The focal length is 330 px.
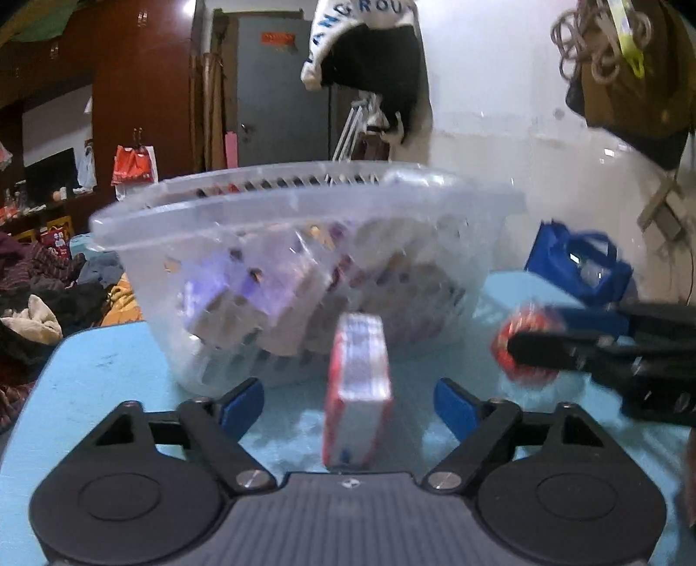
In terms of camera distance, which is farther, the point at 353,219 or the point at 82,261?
the point at 82,261

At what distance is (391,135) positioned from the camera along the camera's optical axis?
1.29 m

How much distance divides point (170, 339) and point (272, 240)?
0.09 metres

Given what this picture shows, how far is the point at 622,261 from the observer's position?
1.676ft

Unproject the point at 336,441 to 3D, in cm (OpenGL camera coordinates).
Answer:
(-0.5, -6.2, -14.4)

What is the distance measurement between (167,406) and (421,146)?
136.5 centimetres

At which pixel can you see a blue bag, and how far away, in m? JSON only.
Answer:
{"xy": [583, 266], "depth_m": 0.552}

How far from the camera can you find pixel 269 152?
2.34 meters

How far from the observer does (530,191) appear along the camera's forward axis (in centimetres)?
76.0

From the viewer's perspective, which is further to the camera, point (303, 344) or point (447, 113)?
point (447, 113)

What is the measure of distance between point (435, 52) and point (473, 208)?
128.3cm

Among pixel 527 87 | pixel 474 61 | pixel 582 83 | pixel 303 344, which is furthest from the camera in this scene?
pixel 474 61

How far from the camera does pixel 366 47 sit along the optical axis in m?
0.97

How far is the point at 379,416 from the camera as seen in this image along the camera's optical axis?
0.440ft

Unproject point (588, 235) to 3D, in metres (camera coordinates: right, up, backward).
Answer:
(0.559, 0.171, -0.584)

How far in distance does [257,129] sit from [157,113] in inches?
32.41

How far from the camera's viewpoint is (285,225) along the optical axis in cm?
14.7

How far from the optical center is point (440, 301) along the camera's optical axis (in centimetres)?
22.6

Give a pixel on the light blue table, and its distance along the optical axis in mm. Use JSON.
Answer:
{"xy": [109, 362], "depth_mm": 222}

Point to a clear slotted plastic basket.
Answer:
(305, 209)
